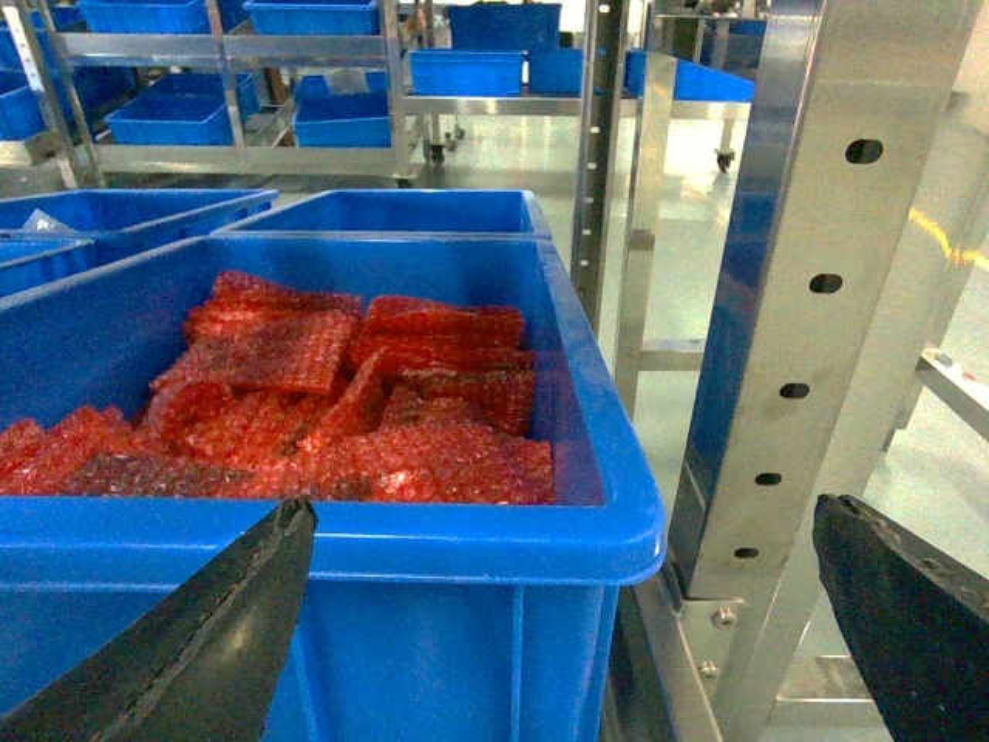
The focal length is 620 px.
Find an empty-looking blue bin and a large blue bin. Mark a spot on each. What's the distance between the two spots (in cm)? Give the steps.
Empty-looking blue bin: pixel (345, 207), depth: about 101.6 cm
Large blue bin: pixel (455, 622), depth: about 18.9 cm
Gap across the image: about 43.7 cm
Depth gap = 101.6 - 18.9 = 82.7 cm
Total distance = sqrt(gap across the image^2 + depth gap^2) = sqrt(43.7^2 + 82.7^2) = 93.5 cm
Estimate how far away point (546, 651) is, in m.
0.196
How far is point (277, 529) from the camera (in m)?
0.088
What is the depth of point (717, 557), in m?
0.323
